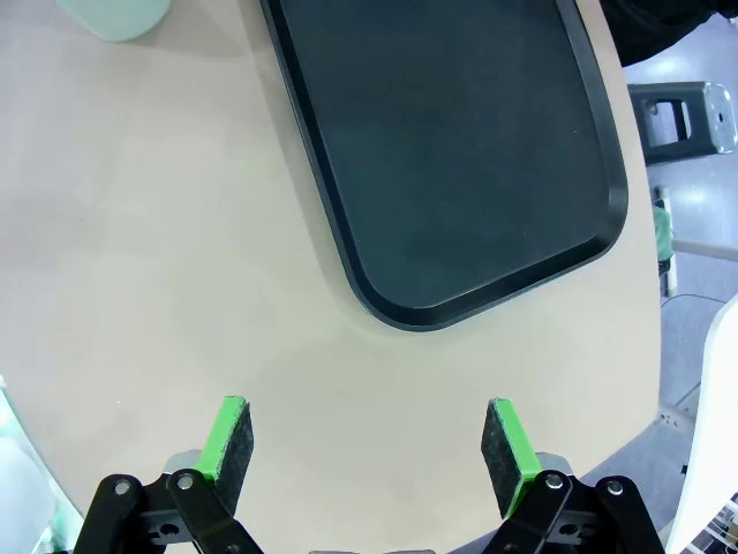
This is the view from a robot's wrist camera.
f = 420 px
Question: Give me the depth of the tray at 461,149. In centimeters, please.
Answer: 28.7 cm

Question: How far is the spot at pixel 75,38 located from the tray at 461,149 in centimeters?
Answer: 29.7 cm

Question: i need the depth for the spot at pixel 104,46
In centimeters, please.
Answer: 21.0 cm

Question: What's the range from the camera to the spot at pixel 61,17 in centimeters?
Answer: 19.3 cm

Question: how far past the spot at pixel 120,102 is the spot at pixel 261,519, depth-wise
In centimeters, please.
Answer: 8.2 cm

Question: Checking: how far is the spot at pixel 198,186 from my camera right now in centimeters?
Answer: 24.9 cm

